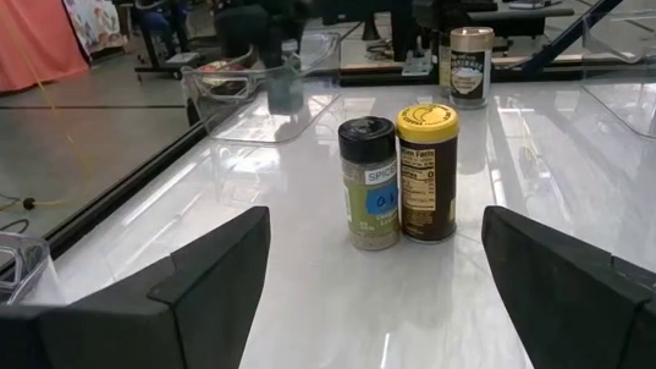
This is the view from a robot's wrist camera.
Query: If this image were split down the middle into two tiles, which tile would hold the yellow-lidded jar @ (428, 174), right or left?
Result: right
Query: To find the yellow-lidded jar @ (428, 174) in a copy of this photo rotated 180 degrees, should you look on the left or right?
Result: left
